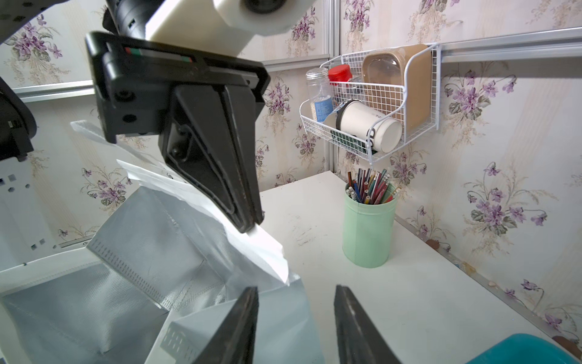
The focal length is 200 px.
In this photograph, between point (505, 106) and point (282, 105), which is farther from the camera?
point (282, 105)

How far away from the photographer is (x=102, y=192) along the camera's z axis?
61.6 cm

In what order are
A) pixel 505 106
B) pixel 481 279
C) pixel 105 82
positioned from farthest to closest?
pixel 481 279, pixel 505 106, pixel 105 82

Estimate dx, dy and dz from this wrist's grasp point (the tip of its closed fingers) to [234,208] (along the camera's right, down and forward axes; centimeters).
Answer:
(-3.5, -3.5, 2.6)

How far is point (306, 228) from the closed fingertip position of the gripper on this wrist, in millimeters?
482

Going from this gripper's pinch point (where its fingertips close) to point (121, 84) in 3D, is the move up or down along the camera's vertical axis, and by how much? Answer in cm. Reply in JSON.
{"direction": "up", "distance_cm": 9.1}

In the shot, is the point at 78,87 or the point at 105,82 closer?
the point at 105,82

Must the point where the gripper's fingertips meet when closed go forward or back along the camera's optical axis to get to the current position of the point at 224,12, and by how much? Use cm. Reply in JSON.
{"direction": "back", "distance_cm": 1.7}

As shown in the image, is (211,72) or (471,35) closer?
(211,72)

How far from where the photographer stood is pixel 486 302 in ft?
1.21

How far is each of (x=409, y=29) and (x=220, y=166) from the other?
0.56 metres

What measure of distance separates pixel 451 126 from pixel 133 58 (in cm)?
53.6

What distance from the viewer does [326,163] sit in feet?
2.87

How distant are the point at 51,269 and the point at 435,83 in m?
0.61

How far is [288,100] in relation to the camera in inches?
28.42

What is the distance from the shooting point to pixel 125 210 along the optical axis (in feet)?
0.77

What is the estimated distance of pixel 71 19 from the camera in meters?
0.47

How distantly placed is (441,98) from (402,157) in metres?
0.17

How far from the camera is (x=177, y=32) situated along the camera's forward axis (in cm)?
9.9

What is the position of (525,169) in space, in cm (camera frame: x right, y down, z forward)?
(39.3, -1.8, 34.4)

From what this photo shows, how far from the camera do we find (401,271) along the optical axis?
43.4cm

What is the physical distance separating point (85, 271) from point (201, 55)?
23.6cm

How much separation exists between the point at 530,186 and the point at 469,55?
0.23 meters

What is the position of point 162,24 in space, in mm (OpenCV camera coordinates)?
(-61, -68, 94)

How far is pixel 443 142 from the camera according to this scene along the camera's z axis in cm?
45.5

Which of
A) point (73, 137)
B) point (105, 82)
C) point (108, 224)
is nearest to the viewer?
point (105, 82)

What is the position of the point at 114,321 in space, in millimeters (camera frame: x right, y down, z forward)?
(-211, 155, 241)
